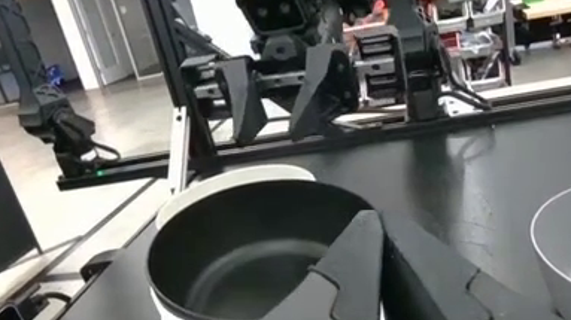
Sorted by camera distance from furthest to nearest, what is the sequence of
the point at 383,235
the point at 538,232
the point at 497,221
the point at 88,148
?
the point at 88,148 → the point at 497,221 → the point at 538,232 → the point at 383,235

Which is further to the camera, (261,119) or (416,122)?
(416,122)

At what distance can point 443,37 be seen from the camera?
2.069 m

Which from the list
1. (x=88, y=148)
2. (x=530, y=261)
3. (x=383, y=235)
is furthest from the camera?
(x=88, y=148)

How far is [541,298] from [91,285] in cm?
41.9

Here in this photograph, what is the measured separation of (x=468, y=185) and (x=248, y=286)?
0.896 feet

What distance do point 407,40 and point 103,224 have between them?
103.75 inches

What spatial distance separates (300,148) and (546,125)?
1.136 feet

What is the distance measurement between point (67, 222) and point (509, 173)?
119.21 inches

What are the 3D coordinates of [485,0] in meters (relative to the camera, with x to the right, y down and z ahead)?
(0.883, -0.705, 2.038)

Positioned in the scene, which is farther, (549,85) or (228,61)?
(549,85)

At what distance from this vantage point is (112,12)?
4509 mm

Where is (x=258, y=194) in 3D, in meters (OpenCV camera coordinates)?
(-0.020, 0.027, 0.383)

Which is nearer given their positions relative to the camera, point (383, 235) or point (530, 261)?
point (383, 235)

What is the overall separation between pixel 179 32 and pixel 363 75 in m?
0.422

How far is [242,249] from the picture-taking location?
0.385 meters

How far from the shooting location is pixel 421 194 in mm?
518

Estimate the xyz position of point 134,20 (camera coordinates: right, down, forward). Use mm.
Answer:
(-1365, -1285, 4515)

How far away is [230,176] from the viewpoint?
541 mm

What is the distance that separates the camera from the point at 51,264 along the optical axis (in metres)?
2.586

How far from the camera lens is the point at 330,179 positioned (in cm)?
61.3

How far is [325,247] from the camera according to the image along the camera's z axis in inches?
14.71

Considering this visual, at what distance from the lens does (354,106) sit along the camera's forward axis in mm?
372
